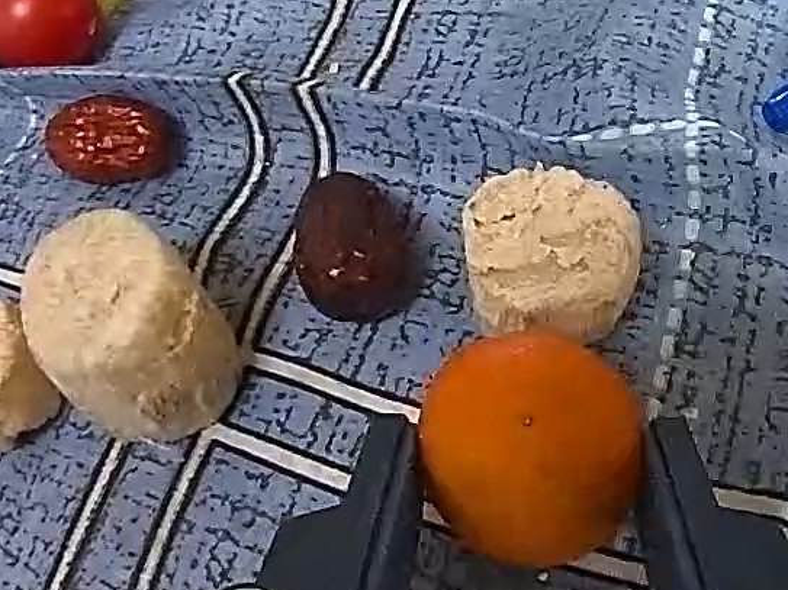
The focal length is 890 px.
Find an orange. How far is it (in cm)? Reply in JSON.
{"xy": [528, 428], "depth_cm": 10.8}
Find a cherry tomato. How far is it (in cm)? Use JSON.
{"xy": [37, 16], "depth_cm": 19.0}
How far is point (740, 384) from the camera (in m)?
0.13
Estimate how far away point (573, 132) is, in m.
0.16
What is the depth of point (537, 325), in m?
0.13
